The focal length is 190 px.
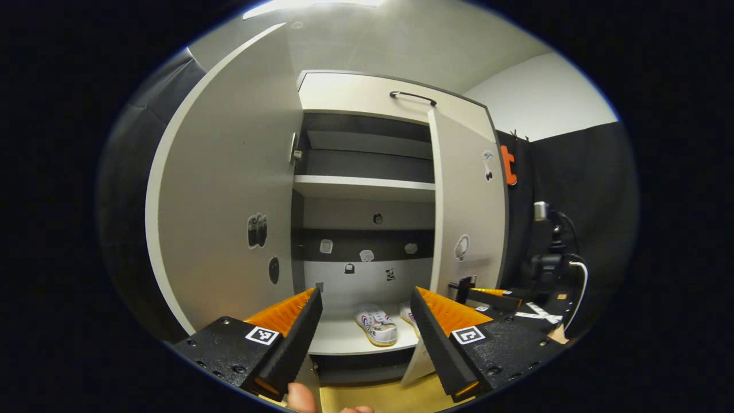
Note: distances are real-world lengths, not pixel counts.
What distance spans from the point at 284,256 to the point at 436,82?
2281 mm

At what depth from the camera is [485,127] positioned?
376mm

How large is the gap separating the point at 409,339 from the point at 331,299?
0.962 feet

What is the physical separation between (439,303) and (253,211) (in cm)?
16.9

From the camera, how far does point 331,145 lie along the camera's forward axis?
51.6 cm

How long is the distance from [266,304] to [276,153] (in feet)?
0.628

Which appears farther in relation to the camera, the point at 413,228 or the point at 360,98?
the point at 413,228

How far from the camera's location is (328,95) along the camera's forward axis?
302 mm

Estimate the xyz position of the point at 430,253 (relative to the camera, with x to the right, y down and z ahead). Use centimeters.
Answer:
(22.6, 18.0, 60.3)

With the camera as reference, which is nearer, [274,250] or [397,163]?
[274,250]

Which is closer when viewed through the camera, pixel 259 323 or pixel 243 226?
pixel 259 323

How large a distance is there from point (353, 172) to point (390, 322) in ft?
1.680

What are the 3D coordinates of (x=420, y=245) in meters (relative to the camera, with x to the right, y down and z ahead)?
(0.181, 0.142, 0.593)

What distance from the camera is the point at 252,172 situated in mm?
132

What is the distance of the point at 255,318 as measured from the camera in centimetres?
7.4

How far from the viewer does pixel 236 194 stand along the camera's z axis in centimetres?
10.8

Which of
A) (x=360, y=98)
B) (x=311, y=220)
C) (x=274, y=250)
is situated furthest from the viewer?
(x=311, y=220)

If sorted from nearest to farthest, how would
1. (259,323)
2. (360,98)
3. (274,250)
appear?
(259,323) → (274,250) → (360,98)

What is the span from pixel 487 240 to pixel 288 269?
36.8 cm

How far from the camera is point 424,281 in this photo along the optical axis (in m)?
0.593

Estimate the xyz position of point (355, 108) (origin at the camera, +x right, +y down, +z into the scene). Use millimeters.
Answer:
(-22, -225, 310)

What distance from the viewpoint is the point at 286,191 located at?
24.9 centimetres

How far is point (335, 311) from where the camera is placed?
50.0 cm
